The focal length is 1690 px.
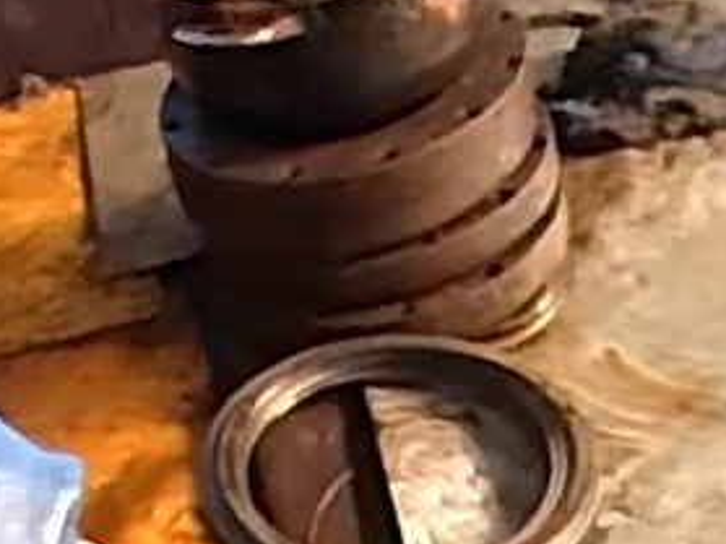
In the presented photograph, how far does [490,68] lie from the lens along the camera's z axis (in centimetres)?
104.1

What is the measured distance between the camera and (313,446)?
1014 millimetres

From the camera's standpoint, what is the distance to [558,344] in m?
1.083

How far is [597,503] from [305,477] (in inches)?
6.61

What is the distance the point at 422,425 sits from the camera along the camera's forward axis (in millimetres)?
1013

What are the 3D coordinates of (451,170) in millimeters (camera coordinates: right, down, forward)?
(53, -61, 1021)

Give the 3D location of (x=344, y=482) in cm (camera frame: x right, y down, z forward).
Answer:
(-1.1, 12.1, 98.1)

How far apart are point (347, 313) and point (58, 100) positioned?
17.60 inches

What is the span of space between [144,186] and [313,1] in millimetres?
355

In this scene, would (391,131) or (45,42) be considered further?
(45,42)

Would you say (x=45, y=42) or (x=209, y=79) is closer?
(x=209, y=79)

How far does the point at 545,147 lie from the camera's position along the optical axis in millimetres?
1071

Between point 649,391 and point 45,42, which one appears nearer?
point 649,391

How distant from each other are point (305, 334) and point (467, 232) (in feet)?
0.422

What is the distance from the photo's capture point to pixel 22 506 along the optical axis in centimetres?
32.8

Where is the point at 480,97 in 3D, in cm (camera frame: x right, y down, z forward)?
(7.0, -10.6, 102.7)

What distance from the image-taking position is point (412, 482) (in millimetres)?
976

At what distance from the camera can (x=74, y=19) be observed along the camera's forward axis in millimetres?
1377

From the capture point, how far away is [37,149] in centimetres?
136.6

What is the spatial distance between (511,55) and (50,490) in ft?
2.495

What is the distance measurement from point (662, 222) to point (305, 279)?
0.807ft
